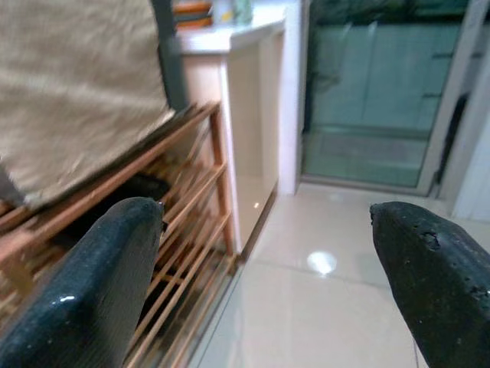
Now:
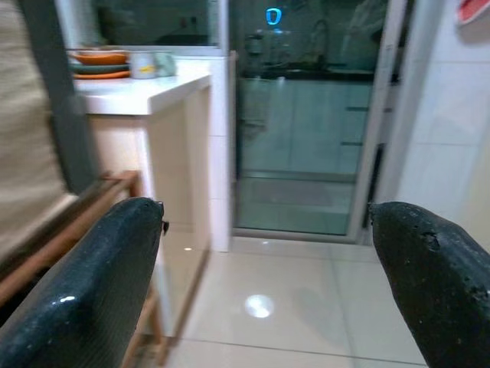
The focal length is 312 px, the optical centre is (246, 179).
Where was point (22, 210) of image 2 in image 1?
[142, 115]
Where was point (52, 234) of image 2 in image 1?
[159, 138]
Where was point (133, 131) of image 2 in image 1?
[218, 68]
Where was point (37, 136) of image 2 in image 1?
[152, 61]
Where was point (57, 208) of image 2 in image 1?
[162, 120]
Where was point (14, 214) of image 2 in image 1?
[137, 116]
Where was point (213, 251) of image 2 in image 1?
[280, 195]
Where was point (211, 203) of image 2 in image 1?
[281, 149]
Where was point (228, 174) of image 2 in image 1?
[298, 122]
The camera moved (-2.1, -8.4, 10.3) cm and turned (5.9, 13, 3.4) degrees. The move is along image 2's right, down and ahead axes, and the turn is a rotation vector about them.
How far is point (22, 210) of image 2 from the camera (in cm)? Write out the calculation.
Match in image 1: (142, 115)
Lens distortion: small
Without the rotation = (142, 115) rotated by (-5.9, -13, -3.4) degrees = (55, 152)
Shift in y = 152 - 210 = -58 px
Pixels from centre = 152 - 179 = -27 px
Depth = (focal length × move down - pixels from centre × move ahead) / shift = (312 × (-8.4) - (-27) × 10.3) / (-58) = (-2620.8 - (-278.1)) / (-58) = -2342.7 / (-58) = 40.4 cm
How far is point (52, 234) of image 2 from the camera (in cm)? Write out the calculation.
Match in image 1: (159, 138)
Lens distortion: small
Without the rotation = (159, 138) rotated by (-5.9, -13, -3.4) degrees = (75, 176)
Shift in y = 176 - 234 = -58 px
Pixels from centre = 176 - 179 = -3 px
Depth = (focal length × move down - pixels from centre × move ahead) / shift = (312 × (-8.4) - (-3) × 10.3) / (-58) = (-2620.8 - (-30.9)) / (-58) = -2589.9 / (-58) = 44.7 cm
